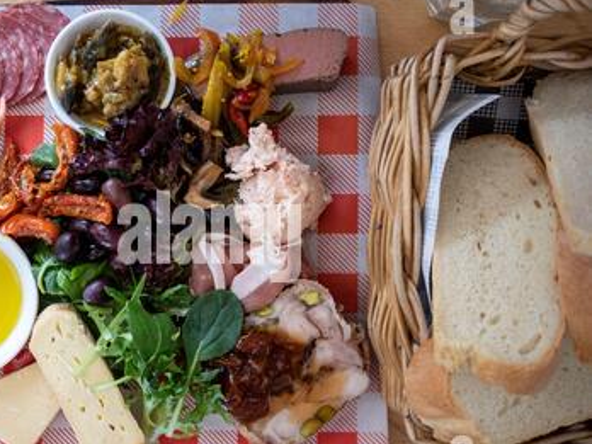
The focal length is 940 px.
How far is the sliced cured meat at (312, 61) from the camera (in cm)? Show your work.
Edges: (264, 40), (349, 40)
Real size ≈ 4.8 cm
Size in the image = 349 - 264 = 85 px
Depth = focal length * real size / size in the image = 940 * 4.8 / 85 = 53.1 cm
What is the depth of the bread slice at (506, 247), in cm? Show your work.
Edges: (498, 134), (498, 384)
Real size ≈ 12.9 cm
Size in the image = 384 - 134 = 250 px
Depth = focal length * real size / size in the image = 940 * 12.9 / 250 = 48.5 cm
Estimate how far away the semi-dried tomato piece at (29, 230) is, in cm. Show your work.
Edges: (0, 225), (59, 233)
Real size ≈ 3.3 cm
Size in the image = sqrt((59 - 0)^2 + (233 - 225)^2) = 60 px
Depth = focal length * real size / size in the image = 940 * 3.3 / 60 = 51.7 cm
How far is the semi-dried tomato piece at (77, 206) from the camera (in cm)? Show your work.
Edges: (41, 202), (113, 212)
Real size ≈ 4.0 cm
Size in the image = sqrt((113 - 41)^2 + (212 - 202)^2) = 73 px
Depth = focal length * real size / size in the image = 940 * 4.0 / 73 = 51.5 cm
